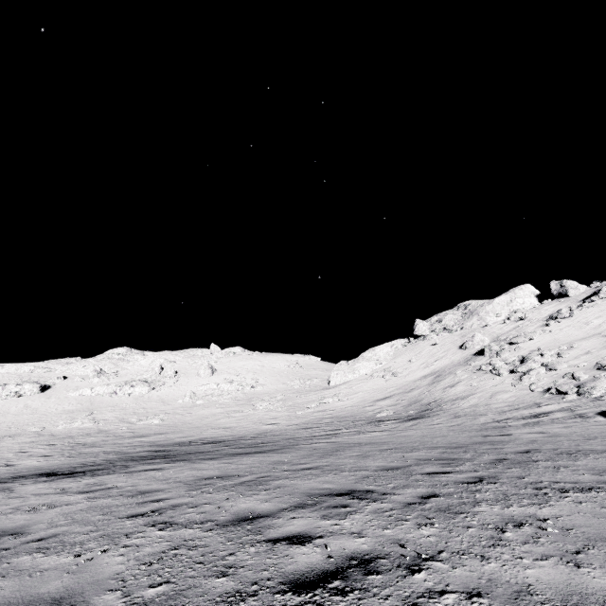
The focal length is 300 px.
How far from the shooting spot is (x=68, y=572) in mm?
3256

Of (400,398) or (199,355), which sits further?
(199,355)

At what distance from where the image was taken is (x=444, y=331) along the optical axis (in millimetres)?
48844

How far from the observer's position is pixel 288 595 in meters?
2.44

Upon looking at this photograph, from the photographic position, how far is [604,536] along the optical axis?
2963 mm

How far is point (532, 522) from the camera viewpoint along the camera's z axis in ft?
11.2

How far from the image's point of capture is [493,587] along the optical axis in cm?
230

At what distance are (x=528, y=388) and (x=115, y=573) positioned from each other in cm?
2546

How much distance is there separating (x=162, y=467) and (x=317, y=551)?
396 inches

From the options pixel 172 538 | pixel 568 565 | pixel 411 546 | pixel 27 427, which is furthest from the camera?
pixel 27 427

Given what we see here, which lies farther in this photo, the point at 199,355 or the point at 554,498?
the point at 199,355

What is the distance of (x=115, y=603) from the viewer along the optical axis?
2574mm

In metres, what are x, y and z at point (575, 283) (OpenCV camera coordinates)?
(33.47, -2.39, 37.25)

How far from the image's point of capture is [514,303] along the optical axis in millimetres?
41875

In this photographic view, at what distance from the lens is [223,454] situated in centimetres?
1398

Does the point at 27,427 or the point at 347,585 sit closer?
the point at 347,585

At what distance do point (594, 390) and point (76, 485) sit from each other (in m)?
24.2

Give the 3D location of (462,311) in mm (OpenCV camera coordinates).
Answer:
(26377, 1331, 50094)

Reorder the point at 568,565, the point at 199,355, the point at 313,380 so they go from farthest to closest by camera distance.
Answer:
the point at 199,355 → the point at 313,380 → the point at 568,565

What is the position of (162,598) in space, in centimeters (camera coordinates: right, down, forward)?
(-119, 251, 257)

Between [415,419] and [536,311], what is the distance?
27.9 meters

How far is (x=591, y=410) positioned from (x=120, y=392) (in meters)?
53.1

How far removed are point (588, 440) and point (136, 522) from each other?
1234 cm
